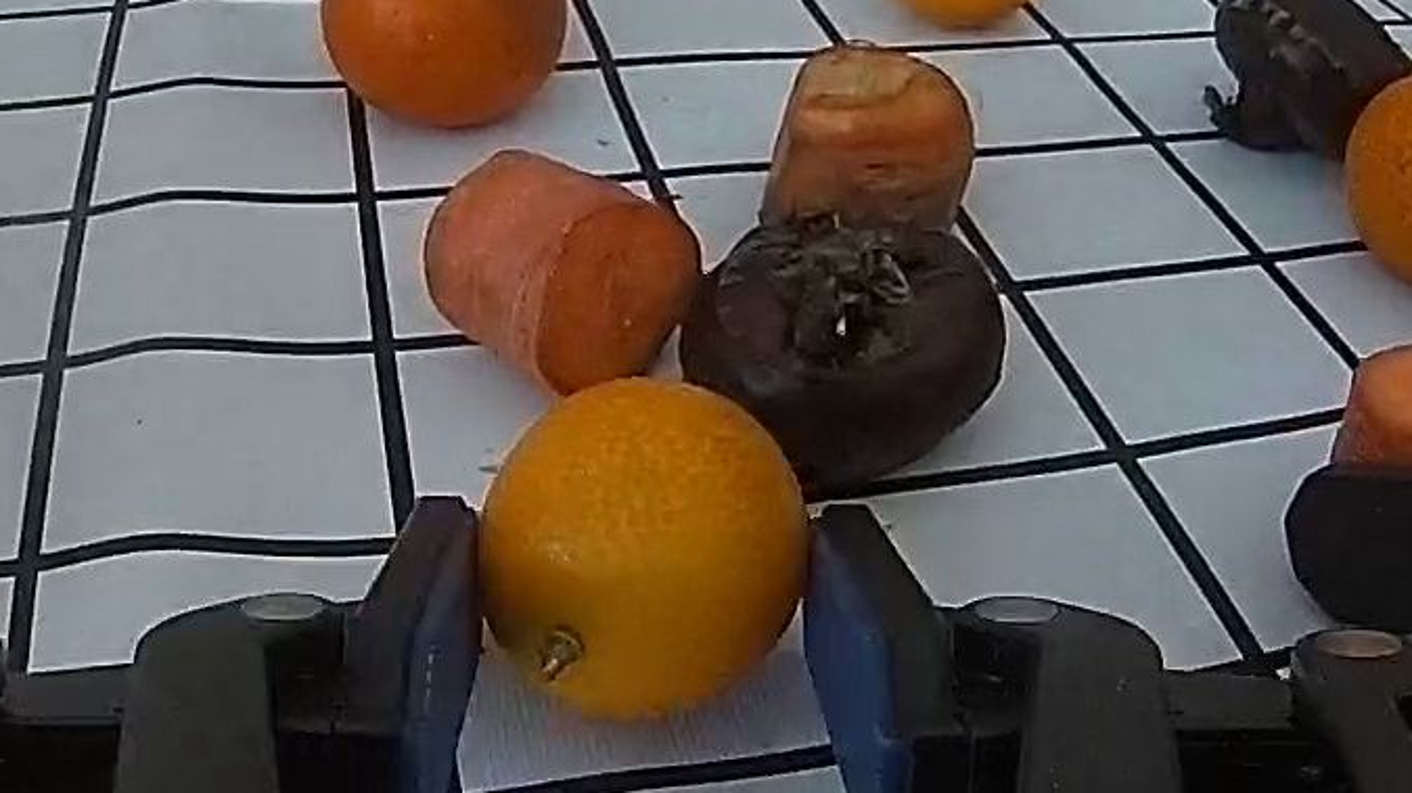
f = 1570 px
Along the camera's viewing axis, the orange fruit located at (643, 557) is 14 cm out.
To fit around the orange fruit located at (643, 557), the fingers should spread 3 cm.
